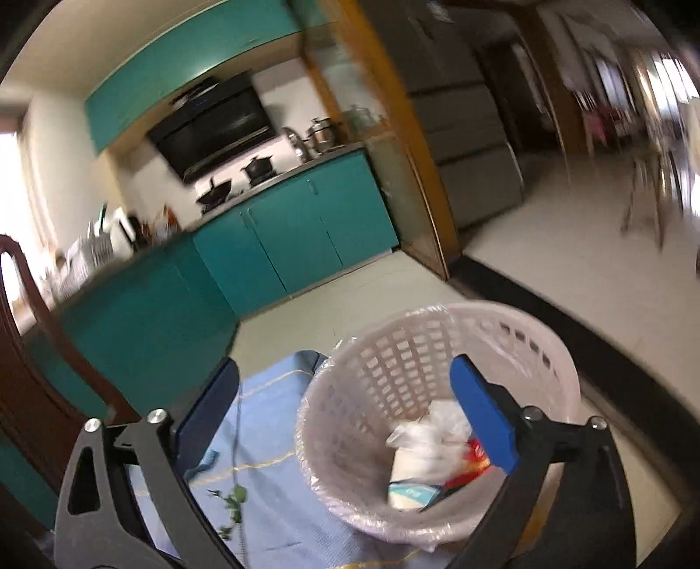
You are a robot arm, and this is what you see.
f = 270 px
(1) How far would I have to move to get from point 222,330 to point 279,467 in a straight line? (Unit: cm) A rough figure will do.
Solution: 149
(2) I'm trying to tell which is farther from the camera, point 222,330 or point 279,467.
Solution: point 222,330
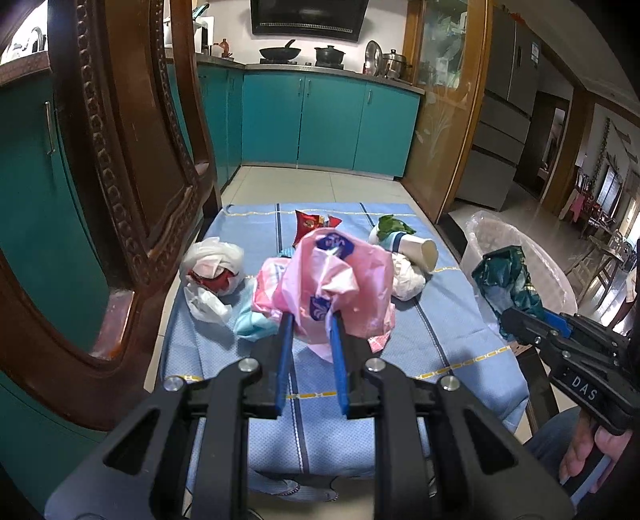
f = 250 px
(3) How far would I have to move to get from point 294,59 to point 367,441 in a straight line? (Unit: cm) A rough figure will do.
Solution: 222
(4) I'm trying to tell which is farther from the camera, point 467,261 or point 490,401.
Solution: point 467,261
